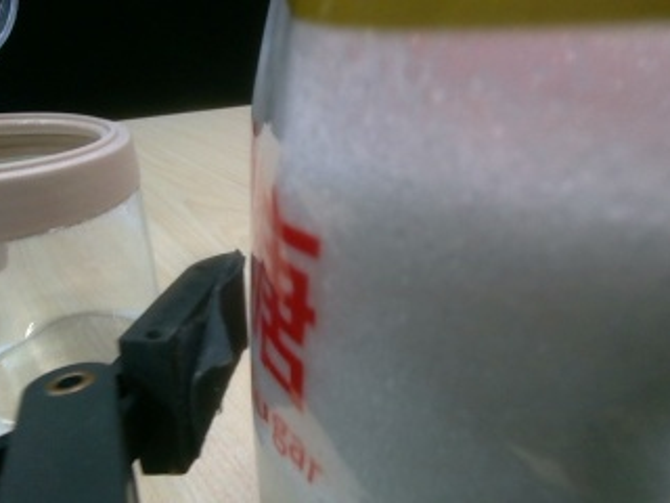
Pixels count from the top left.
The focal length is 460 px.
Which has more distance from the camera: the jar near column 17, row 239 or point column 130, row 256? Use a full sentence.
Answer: In terms of distance to the camera, between point column 130, row 256 and the jar near column 17, row 239 the larger belongs to point column 130, row 256.
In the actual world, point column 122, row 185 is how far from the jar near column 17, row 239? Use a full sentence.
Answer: Point column 122, row 185 and the jar near column 17, row 239 are 0.033 metres apart.
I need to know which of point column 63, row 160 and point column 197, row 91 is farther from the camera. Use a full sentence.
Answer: Between point column 63, row 160 and point column 197, row 91, the more distant from the lens is point column 197, row 91.
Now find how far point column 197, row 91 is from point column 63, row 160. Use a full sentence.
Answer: Point column 63, row 160 and point column 197, row 91 are 0.581 metres apart.
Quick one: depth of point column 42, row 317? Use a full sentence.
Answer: The camera sees point column 42, row 317 at a depth of 0.141 metres.
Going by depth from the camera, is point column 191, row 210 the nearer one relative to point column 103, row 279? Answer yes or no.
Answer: No
